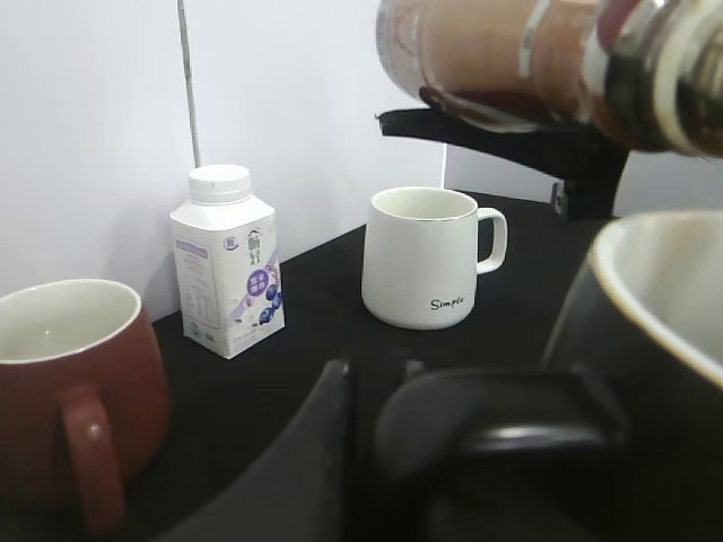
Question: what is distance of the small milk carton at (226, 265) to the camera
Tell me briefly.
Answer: The small milk carton at (226, 265) is at a depth of 14.1 inches.

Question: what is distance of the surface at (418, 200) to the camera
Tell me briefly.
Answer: The surface at (418, 200) is at a depth of 18.2 inches.

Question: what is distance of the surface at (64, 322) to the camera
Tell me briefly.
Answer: The surface at (64, 322) is at a depth of 11.6 inches.

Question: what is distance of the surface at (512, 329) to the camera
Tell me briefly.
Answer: The surface at (512, 329) is at a depth of 16.4 inches.

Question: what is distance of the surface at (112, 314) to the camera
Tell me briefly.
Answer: The surface at (112, 314) is at a depth of 11.5 inches.

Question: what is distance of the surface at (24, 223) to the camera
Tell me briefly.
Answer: The surface at (24, 223) is at a depth of 13.2 inches.

